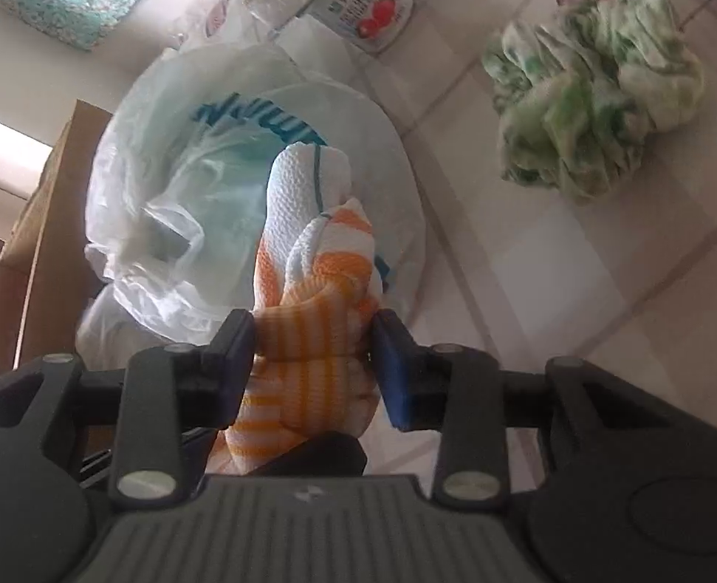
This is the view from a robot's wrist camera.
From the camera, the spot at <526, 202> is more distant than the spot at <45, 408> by 5 in.
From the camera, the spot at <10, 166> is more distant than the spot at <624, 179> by 56 in.
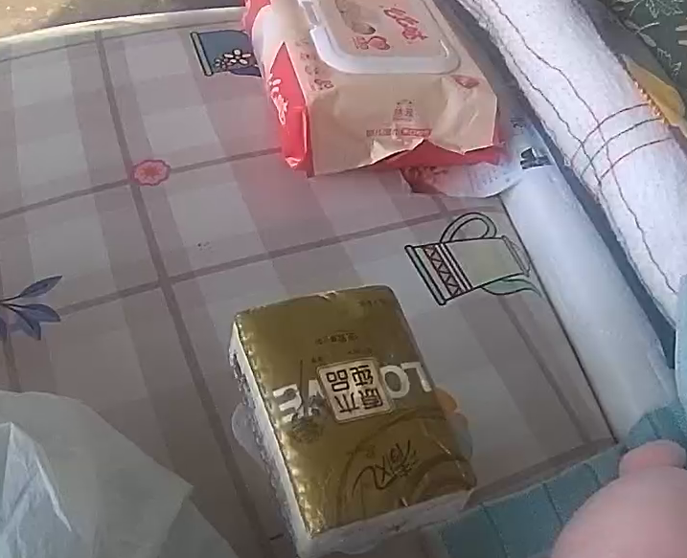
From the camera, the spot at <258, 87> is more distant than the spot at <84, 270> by 4 in.
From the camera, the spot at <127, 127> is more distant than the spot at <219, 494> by 5 in.
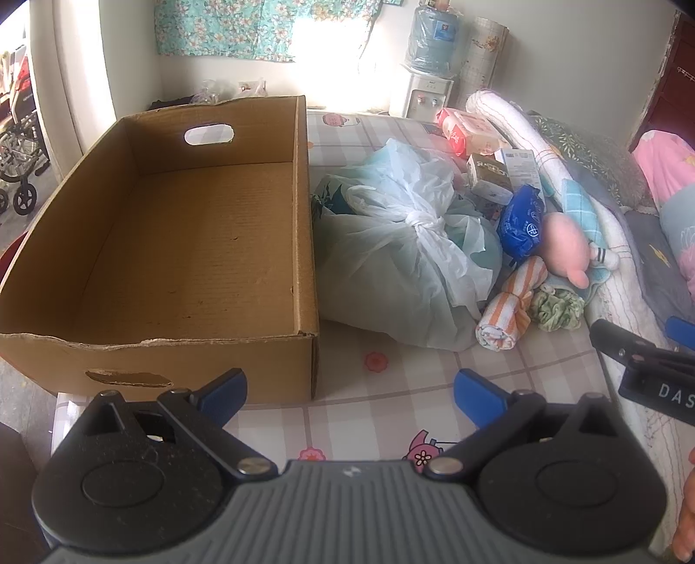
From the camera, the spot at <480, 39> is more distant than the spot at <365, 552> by 49 in.
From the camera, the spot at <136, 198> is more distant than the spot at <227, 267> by 2 in.
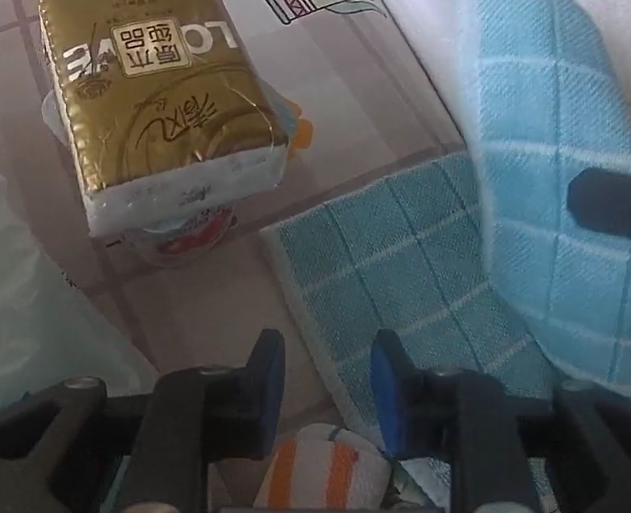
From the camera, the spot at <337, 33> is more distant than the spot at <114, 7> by 5 in.
